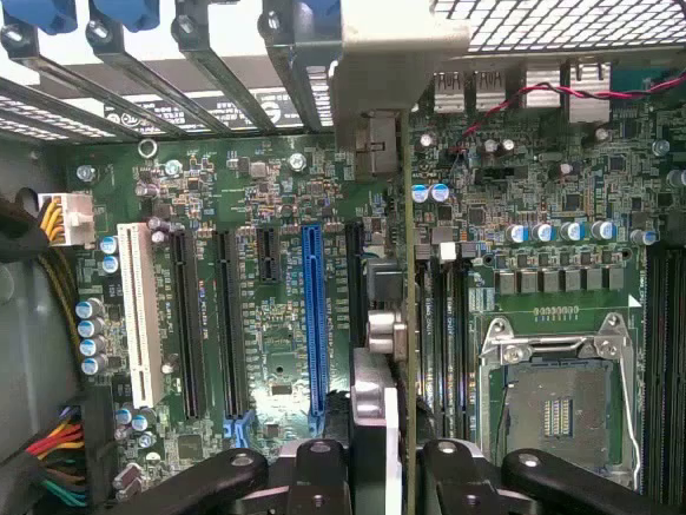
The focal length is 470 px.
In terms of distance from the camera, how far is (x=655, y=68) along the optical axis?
7.83 inches

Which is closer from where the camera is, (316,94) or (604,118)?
(316,94)

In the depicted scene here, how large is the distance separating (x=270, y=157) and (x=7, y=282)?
11.8 cm

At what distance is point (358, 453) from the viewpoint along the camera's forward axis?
11.0cm

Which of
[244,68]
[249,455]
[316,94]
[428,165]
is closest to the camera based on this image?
[249,455]

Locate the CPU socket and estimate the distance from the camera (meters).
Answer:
(561,402), 0.222 meters

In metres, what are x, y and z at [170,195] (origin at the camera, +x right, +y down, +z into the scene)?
(-0.081, -0.029, 0.219)

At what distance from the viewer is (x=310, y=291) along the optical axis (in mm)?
218

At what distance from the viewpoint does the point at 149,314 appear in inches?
8.41

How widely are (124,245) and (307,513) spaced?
0.167m

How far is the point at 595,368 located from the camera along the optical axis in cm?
22.0

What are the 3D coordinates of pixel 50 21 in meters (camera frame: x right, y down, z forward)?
(-0.064, -0.051, 0.101)

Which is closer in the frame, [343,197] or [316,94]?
[316,94]

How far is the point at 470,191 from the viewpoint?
0.711 feet

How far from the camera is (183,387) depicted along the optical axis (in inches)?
8.74

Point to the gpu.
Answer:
(407,272)

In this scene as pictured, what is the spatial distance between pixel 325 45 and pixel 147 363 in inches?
6.51

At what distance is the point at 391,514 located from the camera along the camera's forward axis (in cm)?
11.1

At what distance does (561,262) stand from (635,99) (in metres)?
0.081
